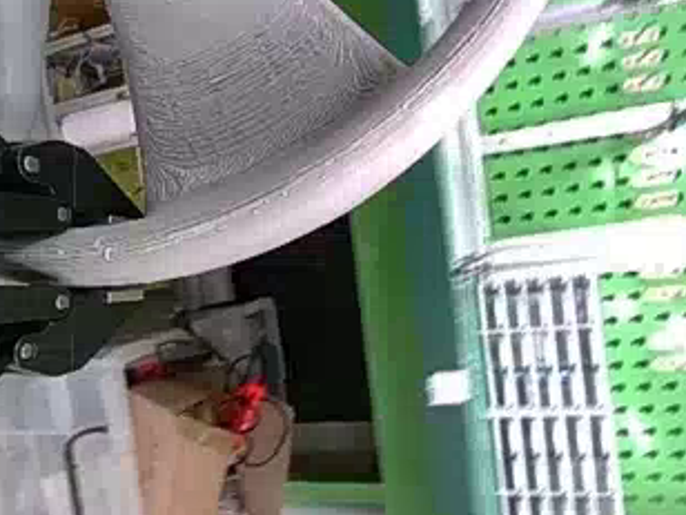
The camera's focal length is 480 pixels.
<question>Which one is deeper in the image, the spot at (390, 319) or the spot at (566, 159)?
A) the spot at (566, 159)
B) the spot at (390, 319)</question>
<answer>A</answer>
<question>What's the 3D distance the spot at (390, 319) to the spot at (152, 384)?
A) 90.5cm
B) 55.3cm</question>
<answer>B</answer>
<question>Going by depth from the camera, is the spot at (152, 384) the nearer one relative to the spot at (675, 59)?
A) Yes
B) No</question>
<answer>A</answer>
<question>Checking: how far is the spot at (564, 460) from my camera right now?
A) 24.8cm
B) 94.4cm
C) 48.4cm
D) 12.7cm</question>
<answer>B</answer>
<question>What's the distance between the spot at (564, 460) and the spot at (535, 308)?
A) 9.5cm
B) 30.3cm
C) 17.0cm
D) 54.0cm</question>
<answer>B</answer>
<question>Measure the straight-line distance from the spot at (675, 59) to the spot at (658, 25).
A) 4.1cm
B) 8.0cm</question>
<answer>B</answer>
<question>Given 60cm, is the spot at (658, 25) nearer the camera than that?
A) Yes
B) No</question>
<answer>B</answer>
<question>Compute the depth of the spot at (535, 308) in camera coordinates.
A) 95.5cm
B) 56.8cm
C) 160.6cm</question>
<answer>A</answer>
